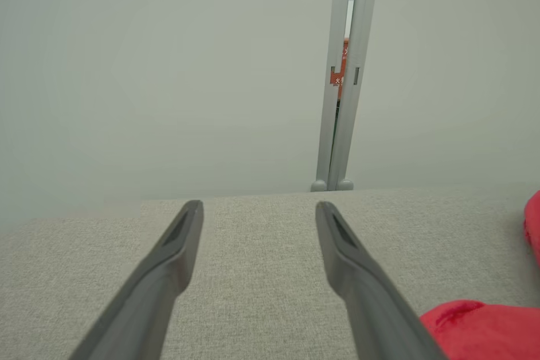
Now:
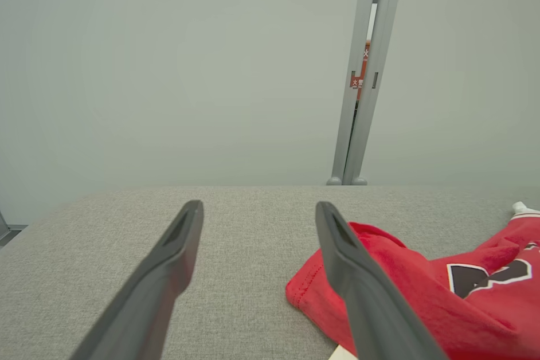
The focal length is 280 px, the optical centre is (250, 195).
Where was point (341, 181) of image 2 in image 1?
[326, 185]
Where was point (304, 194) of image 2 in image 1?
[282, 205]
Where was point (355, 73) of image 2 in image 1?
[334, 69]
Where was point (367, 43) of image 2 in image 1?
[345, 41]
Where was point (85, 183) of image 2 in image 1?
[50, 199]
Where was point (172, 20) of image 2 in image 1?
[133, 17]
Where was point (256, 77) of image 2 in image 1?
[228, 76]
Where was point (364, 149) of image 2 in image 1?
[348, 150]
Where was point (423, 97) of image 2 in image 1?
[407, 91]
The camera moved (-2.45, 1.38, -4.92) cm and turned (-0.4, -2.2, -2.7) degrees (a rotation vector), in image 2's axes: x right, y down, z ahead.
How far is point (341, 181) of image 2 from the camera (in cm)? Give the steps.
Match in image 1: (326, 185)
Lens distortion: small
With the camera's turn undone = (326, 185) rotated by (0.4, 2.2, 2.7) degrees = (338, 187)
Parallax in y = 187 - 181 = 6 px, too small to triangulate
Estimated depth ≈ 75.4 cm
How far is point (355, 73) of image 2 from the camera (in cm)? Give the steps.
Match in image 1: (334, 69)
Lens distortion: small
With the camera's turn undone = (334, 69) rotated by (0.4, 2.2, 2.7) degrees = (352, 69)
Parallax in y = 69 - 73 = -4 px, too small to triangulate
Estimated depth ≈ 61.8 cm
